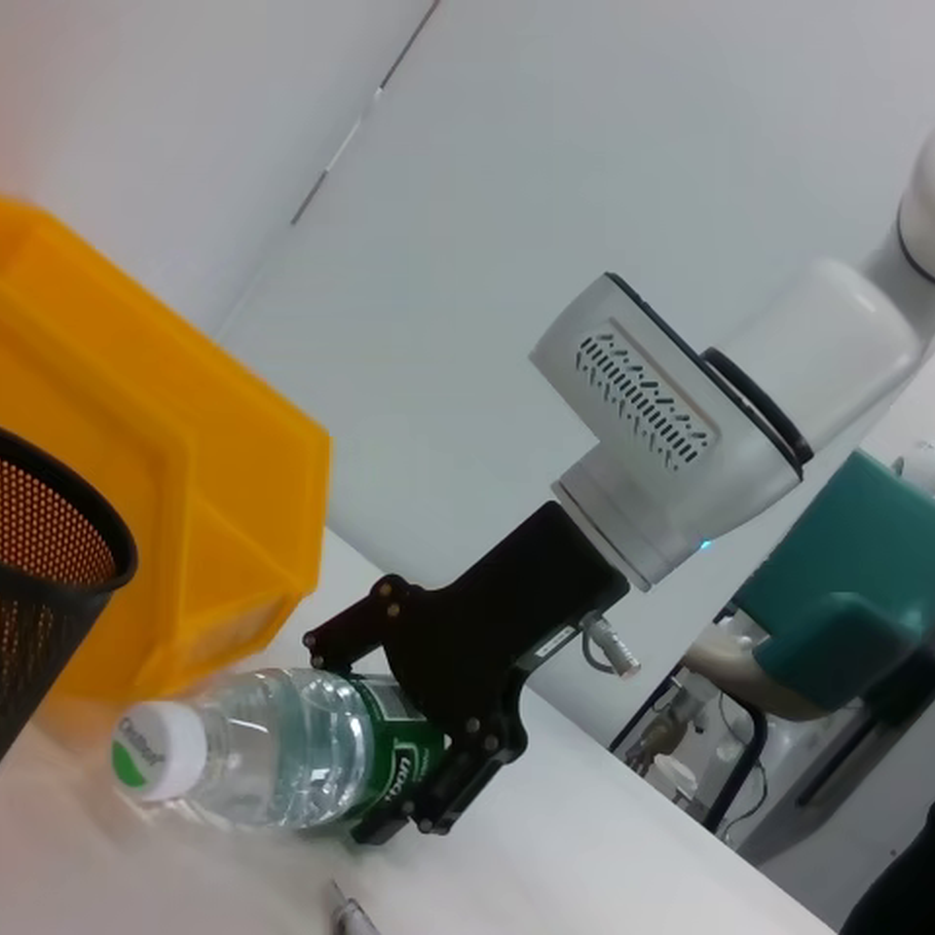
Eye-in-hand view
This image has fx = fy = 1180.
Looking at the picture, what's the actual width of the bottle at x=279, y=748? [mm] approx. 57 mm
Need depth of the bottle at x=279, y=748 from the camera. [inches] approx. 16.7 in
